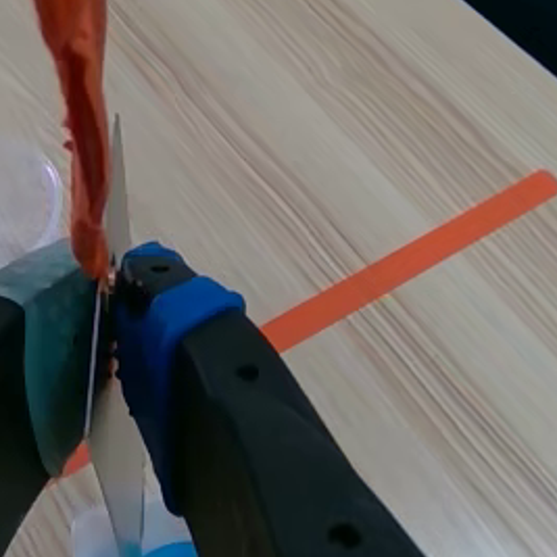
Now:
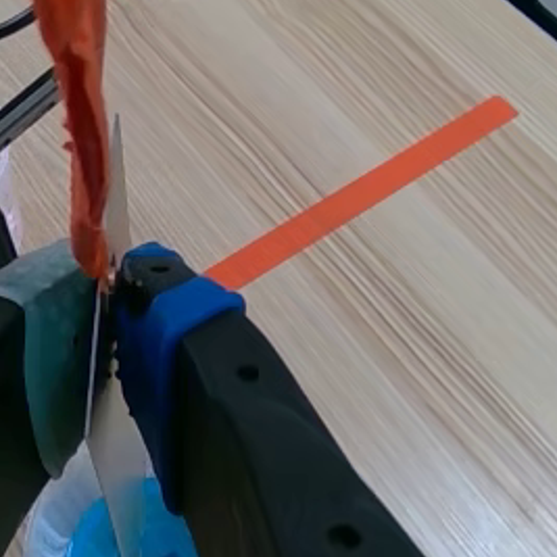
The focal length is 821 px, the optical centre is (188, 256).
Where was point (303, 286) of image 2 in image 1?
[345, 353]
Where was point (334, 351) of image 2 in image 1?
[375, 421]
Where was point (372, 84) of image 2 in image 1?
[418, 154]
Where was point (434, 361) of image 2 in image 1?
[477, 436]
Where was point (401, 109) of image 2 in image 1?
[447, 180]
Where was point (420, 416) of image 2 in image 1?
[461, 491]
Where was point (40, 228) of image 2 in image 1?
hidden
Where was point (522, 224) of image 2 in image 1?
out of view
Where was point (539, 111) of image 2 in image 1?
out of view
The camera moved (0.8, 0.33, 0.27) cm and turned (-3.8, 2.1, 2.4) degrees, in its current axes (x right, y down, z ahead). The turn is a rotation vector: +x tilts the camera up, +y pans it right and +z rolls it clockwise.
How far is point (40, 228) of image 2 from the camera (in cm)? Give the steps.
Same point in image 1: hidden, so can't triangulate
Estimated depth ≈ 47.2 cm
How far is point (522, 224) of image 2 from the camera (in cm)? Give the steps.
Same point in image 1: out of view, so can't triangulate
Estimated depth ≈ 46.3 cm
